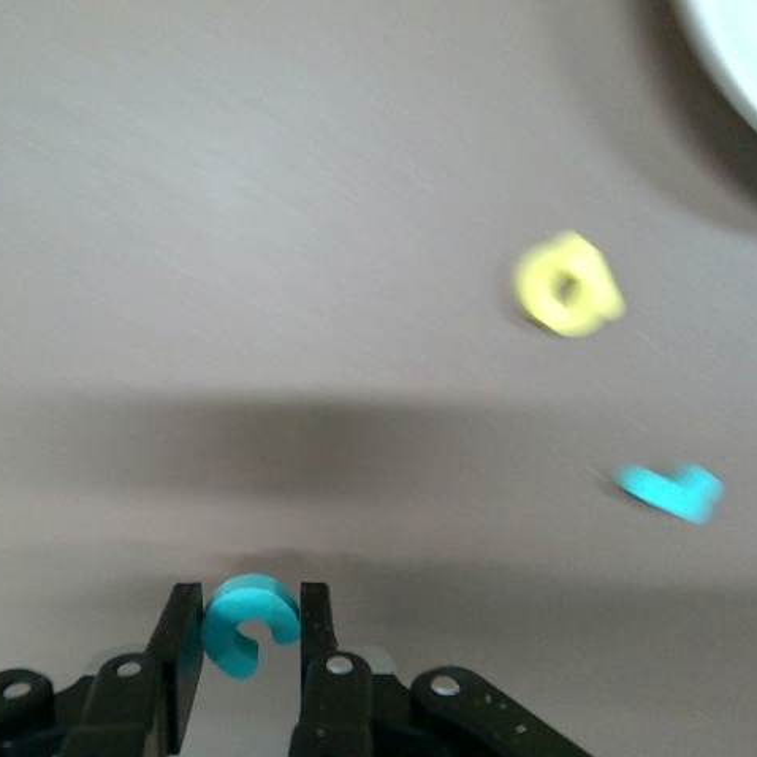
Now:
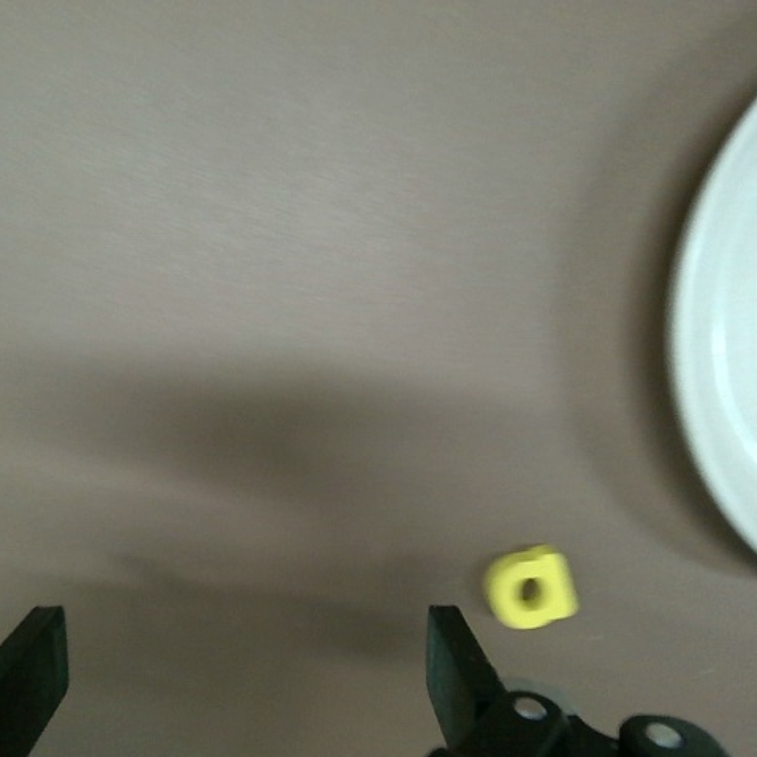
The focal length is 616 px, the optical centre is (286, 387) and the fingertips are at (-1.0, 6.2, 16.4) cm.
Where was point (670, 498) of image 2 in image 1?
[700, 160]
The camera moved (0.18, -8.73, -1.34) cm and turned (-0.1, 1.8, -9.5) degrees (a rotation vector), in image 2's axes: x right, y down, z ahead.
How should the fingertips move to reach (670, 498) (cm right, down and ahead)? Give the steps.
Same point in image 1: (700, 160)
Lens distortion: small
Corrected for the turn = (700, 160) rotated by (0.1, -1.8, 9.5) degrees = (704, 232)
Parallax in y = 232 − 498 = -266 px
Pixels from centre = 232 − 387 = -155 px
Depth = (focal length × move down − pixels from centre × move ahead) / parallax = (616 × (-8.73) − (-155) × (-1.34)) / (-266) = (-5377.68 − 207.7) / (-266) = -5585.38 / (-266) = 21.0 cm
Right of the camera = (x − centre x) × depth / focal length = (670 − 286) × 21.0 / 616 = 13.1 cm
Down from the camera = (y − centre y) × depth / focal length = (498 − 387) × 21.0 / 616 = 3.8 cm
From the fingertips = (right, down, depth) − fingertips = (13.1, 3.8, 21.0) − (-1.0, 6.2, 16.4) = (14.1, -2.4, 4.6) cm
Between the fingers? no
